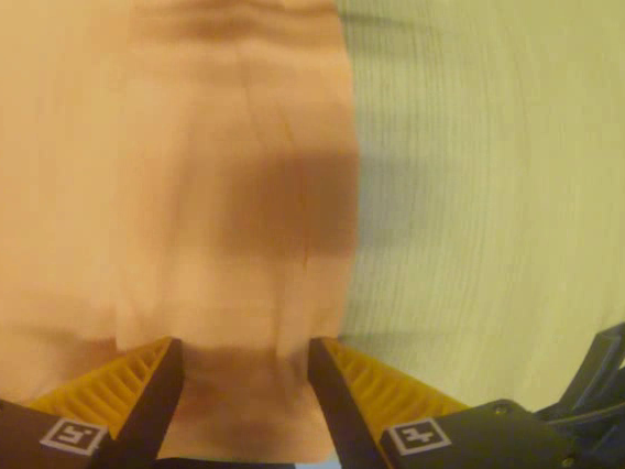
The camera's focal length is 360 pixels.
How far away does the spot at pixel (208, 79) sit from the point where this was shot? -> The camera is 112 millimeters from the spot at pixel (208, 79).
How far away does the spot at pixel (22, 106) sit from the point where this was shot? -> The camera is 97 millimeters from the spot at pixel (22, 106).
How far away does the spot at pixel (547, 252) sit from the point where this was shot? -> The camera is 151 millimeters from the spot at pixel (547, 252).
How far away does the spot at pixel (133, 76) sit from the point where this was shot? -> The camera is 106 millimeters from the spot at pixel (133, 76).
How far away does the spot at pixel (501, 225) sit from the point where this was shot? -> The camera is 143 millimeters from the spot at pixel (501, 225).
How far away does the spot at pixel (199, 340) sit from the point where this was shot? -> The camera is 130 millimeters from the spot at pixel (199, 340).
